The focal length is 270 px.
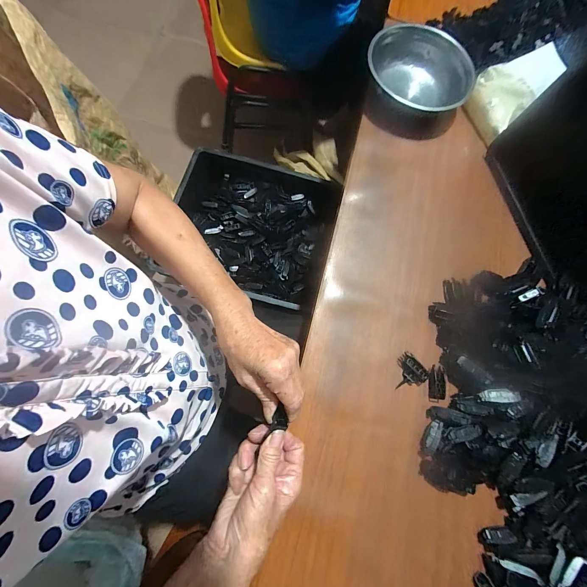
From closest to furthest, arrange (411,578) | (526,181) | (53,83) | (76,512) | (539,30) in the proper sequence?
(76,512)
(411,578)
(53,83)
(526,181)
(539,30)

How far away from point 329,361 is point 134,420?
0.25 m

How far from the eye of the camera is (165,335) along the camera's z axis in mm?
326

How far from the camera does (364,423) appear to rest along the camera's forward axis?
0.38 metres

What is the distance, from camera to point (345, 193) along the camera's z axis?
48.7 cm

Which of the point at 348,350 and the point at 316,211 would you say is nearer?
the point at 348,350

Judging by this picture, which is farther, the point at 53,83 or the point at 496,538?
the point at 53,83

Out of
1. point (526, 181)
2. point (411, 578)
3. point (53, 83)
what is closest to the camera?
point (411, 578)

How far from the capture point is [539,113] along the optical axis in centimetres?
45.1

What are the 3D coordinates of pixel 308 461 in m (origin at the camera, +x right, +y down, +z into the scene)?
(0.020, 0.231, 0.367)

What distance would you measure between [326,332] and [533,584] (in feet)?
1.31

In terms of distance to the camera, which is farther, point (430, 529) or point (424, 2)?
point (424, 2)

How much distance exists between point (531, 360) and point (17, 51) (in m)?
1.09

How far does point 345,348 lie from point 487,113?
1.797ft

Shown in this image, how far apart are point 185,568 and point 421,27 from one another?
933mm

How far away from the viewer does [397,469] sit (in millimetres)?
377

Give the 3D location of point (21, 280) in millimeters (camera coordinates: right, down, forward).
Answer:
(-183, -8, 179)

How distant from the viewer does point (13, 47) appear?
53.3 cm

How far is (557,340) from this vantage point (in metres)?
0.39

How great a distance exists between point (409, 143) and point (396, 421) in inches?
20.38

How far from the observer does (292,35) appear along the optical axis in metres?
0.80

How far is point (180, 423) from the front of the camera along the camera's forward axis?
0.34 m

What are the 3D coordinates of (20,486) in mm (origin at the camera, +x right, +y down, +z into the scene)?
(-180, 127, 175)
